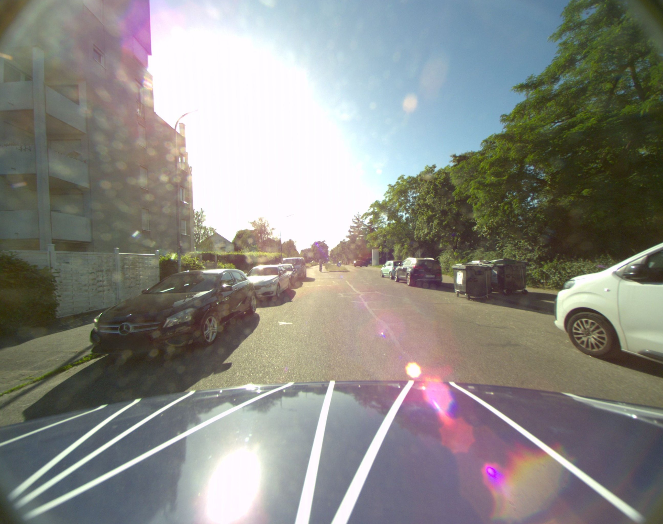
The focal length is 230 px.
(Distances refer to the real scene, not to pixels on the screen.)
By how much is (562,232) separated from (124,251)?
22.0m

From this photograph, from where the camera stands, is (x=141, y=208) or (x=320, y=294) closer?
(x=320, y=294)

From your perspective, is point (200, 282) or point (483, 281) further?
point (483, 281)

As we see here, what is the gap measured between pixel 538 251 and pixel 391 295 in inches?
262

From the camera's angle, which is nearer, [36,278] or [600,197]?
[36,278]

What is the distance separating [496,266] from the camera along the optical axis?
909cm

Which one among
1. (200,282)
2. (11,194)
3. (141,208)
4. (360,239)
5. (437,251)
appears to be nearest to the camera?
(200,282)

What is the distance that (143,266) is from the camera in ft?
30.3

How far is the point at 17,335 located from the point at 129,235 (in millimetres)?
10597

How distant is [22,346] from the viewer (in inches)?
186

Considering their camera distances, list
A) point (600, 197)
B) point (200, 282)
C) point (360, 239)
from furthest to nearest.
1. point (360, 239)
2. point (600, 197)
3. point (200, 282)

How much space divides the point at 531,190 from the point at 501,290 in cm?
393

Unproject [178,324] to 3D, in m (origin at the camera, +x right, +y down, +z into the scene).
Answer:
(-2.58, 1.01, 3.90)

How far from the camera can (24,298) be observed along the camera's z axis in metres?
5.40

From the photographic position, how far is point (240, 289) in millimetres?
6418

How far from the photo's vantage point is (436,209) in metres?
18.0

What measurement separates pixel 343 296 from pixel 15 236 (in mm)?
14117

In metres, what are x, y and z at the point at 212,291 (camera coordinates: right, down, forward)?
(-3.57, 0.80, 6.89)

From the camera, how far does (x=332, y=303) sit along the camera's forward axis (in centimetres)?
866

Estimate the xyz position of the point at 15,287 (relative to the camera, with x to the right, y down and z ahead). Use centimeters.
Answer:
(-710, 52, 520)

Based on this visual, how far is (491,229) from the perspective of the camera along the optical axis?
13013 millimetres

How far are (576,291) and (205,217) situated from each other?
200 ft

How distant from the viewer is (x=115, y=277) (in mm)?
8027
